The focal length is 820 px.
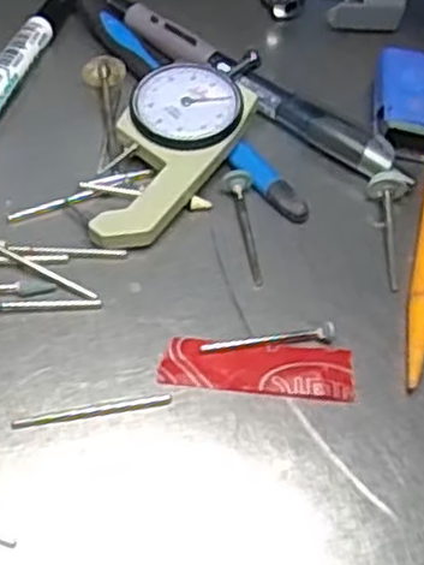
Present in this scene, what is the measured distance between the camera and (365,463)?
22.5cm

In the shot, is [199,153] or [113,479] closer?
[113,479]

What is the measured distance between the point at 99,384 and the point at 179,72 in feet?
0.38

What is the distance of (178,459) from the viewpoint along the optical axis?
8.63 inches

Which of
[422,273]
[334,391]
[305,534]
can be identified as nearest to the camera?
[305,534]

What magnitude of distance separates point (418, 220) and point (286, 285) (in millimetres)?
53

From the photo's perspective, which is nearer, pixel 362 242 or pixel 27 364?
pixel 27 364

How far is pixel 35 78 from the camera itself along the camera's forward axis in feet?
1.00

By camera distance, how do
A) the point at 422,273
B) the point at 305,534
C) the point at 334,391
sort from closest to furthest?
the point at 305,534 → the point at 334,391 → the point at 422,273

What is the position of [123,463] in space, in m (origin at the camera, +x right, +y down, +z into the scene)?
(-0.024, 0.048, 0.216)

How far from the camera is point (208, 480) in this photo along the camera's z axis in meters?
0.22

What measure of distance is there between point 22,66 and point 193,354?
0.413 ft

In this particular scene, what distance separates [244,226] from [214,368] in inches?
2.16

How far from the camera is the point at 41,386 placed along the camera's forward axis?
0.742 feet

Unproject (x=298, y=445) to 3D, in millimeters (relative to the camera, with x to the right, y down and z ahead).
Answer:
(23, 44, 224)

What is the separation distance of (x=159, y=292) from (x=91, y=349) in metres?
0.03

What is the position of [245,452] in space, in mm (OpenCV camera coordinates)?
(9, 46, 222)

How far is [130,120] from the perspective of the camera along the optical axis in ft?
0.90

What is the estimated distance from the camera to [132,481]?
214 millimetres

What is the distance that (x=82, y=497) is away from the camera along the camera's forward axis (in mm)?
209

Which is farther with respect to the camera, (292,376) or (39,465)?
(292,376)

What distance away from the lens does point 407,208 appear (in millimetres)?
283

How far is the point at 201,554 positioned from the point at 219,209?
11.2 centimetres
